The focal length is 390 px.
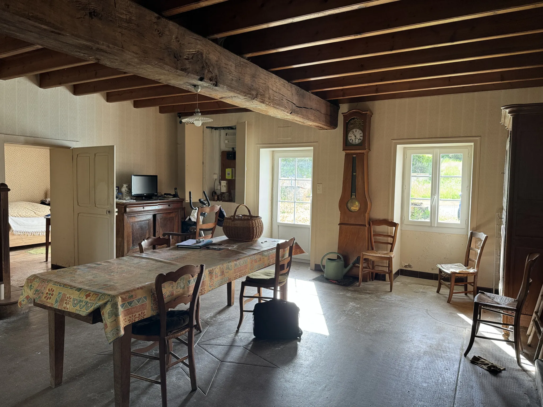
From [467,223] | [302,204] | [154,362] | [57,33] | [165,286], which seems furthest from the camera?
[302,204]

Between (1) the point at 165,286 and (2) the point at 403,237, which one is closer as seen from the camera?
(1) the point at 165,286

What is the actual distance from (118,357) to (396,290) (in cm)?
392

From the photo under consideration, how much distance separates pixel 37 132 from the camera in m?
5.27

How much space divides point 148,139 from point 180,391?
511 cm

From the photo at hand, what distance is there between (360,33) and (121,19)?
1.77 meters

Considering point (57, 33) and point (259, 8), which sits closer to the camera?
point (57, 33)

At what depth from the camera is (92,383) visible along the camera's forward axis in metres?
2.77

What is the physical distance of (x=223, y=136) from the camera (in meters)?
7.20

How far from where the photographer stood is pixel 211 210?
5438 millimetres

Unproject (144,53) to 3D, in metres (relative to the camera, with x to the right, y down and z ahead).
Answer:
(-0.82, -0.97, 2.52)

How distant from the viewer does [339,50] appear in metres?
3.65

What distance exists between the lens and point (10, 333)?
366cm

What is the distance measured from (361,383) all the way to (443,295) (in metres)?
2.71

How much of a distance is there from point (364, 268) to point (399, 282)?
542mm

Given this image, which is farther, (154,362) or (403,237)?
(403,237)

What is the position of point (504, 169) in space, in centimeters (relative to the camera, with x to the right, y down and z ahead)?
(279, -40, 464)

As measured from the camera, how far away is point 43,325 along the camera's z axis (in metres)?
3.87

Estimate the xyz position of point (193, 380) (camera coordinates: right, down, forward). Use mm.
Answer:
(-543, 1236, 2713)

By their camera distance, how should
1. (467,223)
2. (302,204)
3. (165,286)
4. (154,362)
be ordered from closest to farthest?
(165,286) < (154,362) < (467,223) < (302,204)

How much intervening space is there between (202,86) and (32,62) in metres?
2.49

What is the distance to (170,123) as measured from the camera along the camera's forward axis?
7.32m

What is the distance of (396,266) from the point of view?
5934 mm
